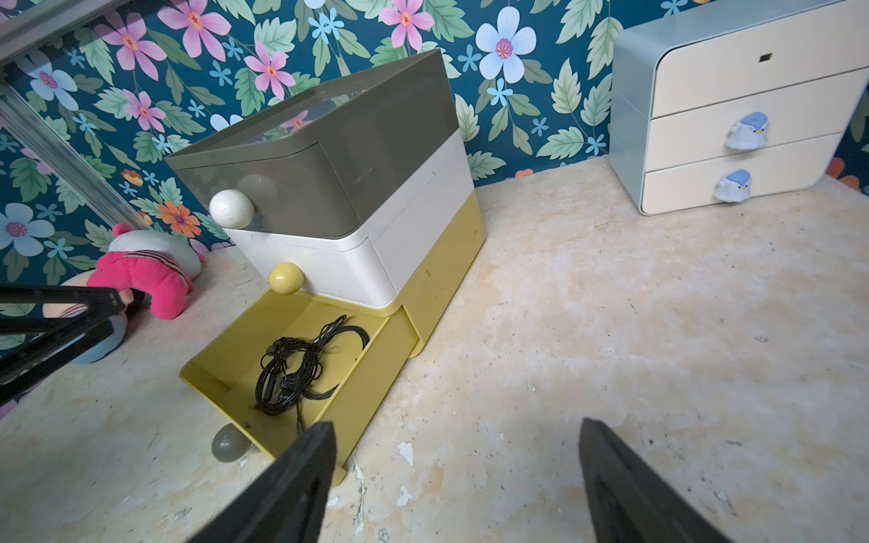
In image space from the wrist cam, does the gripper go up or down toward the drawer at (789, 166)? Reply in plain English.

For pointing at the drawer at (789, 166), the required shift in the wrist image is up.

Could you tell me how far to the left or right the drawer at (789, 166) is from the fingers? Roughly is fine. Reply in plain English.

Lining my fingers up with the drawer at (789, 166) takes a sideways move of 0.35 m to the right.

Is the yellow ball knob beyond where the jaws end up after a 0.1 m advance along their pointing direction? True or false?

True.

